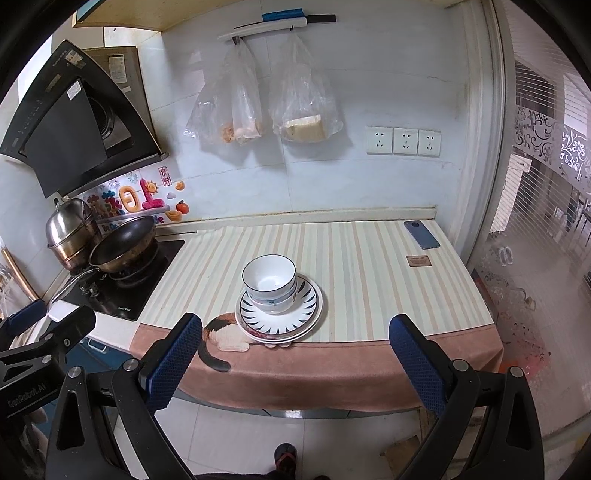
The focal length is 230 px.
Measured from the camera, the phone at (422, 234) is 28.2 in away.
The segment joining the phone at (422, 234) and the striped counter mat at (353, 265) has a length of 11.8 in.
The striped counter mat at (353, 265) has a depth from the camera of 25.3 in.
The vector from the black pan at (122, 241) to the spot at pixel (309, 266) has a length of 29.4 in.
From the lens, the spot at pixel (370, 403) is about 16.4 in away.
